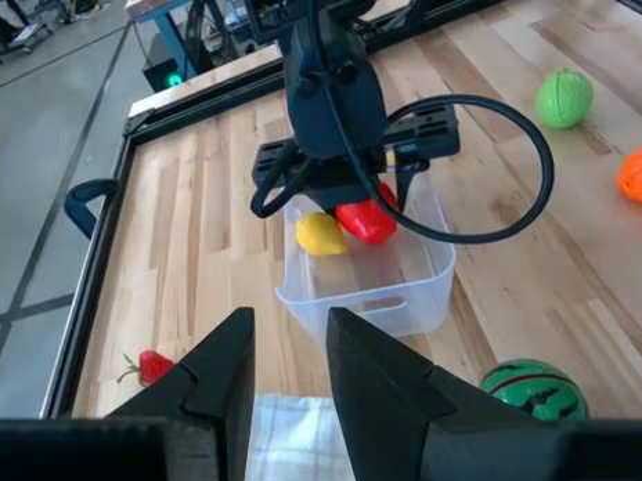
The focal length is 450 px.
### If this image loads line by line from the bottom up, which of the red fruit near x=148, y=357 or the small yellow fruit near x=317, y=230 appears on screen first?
the red fruit

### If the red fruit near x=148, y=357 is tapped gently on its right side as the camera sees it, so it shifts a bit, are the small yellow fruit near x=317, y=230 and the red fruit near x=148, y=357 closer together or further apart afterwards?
further apart

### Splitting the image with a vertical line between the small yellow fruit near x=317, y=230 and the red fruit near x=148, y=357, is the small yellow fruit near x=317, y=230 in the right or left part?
right

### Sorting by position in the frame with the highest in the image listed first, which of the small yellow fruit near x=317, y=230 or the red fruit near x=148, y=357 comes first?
the small yellow fruit

